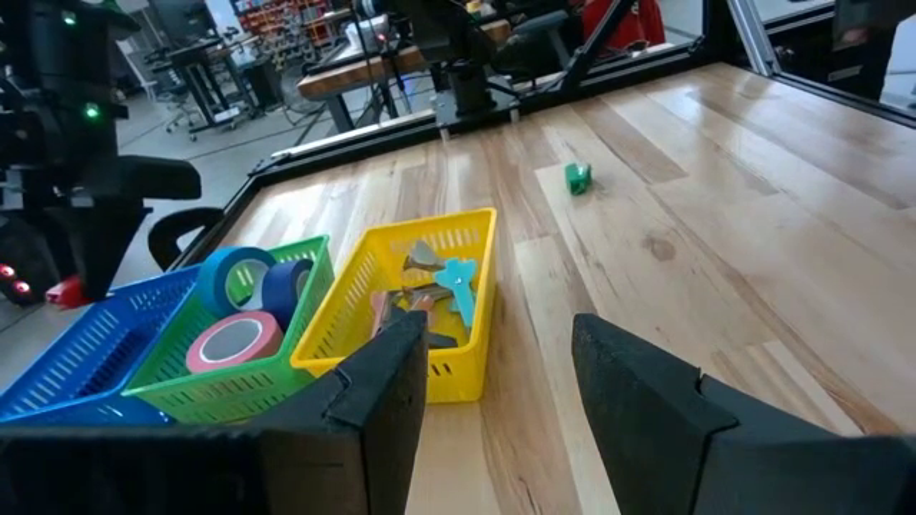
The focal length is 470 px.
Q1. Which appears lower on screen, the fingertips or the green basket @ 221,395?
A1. The green basket @ 221,395

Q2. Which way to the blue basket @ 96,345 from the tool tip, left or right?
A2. Left

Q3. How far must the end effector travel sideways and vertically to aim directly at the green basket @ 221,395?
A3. Left: 164 mm, then down: 126 mm

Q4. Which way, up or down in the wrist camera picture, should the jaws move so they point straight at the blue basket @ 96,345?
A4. Down

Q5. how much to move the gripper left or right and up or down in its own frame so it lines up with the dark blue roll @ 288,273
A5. Left: 144 mm, then down: 75 mm

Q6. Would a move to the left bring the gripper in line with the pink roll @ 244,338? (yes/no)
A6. Yes

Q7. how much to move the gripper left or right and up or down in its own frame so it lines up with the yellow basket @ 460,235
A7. Left: 12 mm, then down: 54 mm

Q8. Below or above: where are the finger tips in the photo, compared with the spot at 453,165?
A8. Below

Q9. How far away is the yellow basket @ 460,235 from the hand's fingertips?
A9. 272 mm

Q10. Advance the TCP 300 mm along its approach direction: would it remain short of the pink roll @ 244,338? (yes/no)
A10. No

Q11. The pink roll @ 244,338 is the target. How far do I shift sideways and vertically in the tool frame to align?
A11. Left: 162 mm, then down: 104 mm

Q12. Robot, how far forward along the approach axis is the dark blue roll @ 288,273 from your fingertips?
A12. 232 mm

